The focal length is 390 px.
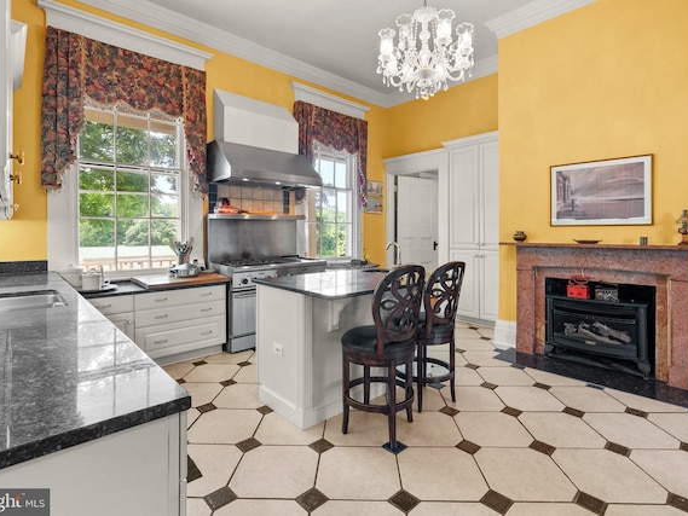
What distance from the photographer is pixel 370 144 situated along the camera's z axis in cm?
614

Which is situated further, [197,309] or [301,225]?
[301,225]

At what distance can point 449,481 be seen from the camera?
6.28 ft

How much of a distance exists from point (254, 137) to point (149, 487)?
407cm

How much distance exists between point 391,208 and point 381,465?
15.4ft

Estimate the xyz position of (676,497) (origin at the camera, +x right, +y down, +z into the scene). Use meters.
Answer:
(1.55, 1.11, 1.77)

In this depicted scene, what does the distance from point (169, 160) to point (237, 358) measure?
222 cm

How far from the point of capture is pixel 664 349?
313 centimetres

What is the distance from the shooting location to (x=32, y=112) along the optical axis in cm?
332

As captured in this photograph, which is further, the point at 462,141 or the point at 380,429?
the point at 462,141

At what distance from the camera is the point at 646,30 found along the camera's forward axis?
10.5ft

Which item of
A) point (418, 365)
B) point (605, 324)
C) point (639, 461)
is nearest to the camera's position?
point (639, 461)

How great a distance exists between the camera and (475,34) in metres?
4.38

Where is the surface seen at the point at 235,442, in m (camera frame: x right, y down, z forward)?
(-0.64, 1.09, 2.30)

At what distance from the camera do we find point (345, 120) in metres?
5.61

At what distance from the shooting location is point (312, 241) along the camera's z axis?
5418 millimetres

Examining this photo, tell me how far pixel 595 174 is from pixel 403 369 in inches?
97.6

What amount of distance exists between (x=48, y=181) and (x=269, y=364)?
2498 millimetres

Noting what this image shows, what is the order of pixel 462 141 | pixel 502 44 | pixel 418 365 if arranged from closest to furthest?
pixel 418 365 < pixel 502 44 < pixel 462 141

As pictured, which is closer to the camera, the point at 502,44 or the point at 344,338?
the point at 344,338

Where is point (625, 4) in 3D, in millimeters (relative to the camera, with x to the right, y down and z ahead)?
(2448, -2206, 3315)

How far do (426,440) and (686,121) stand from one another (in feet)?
10.5

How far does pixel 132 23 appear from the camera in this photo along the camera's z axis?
3.82 metres
